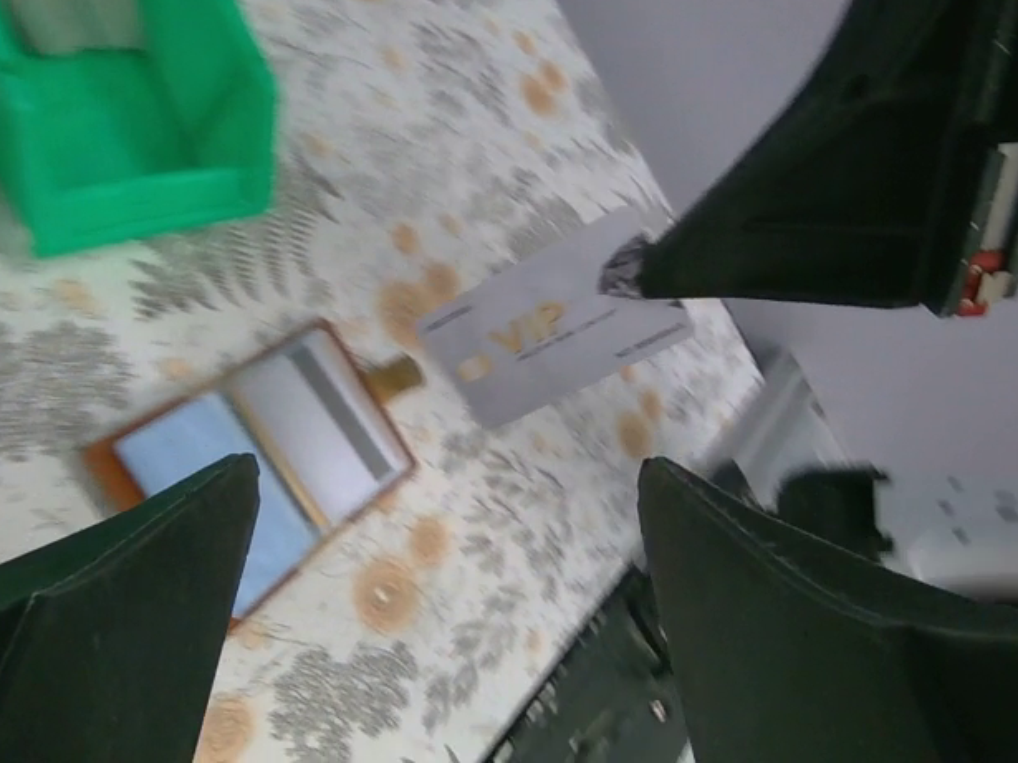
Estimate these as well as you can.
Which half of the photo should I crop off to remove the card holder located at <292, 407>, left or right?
Left
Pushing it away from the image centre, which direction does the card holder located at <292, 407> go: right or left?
Left
